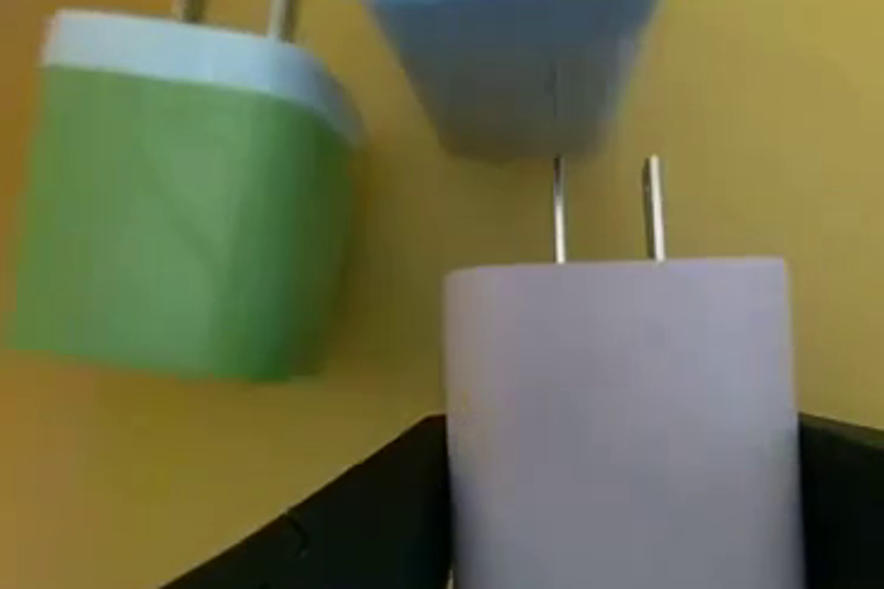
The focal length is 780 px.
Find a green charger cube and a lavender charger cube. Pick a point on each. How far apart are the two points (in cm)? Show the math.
Green charger cube: at (180, 192), depth ≈ 8.5 cm
Lavender charger cube: at (621, 446), depth ≈ 8.8 cm
Offset across the image ≈ 5.6 cm
Depth offset = 8.8 − 8.5 = 0.3 cm
Straight-line distance = √(offset across the image² + depth offset²) = √(5.6² + 0.3²) = 5.6 cm
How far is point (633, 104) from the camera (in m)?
0.120
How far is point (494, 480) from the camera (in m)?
0.088
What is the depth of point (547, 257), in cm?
11.9
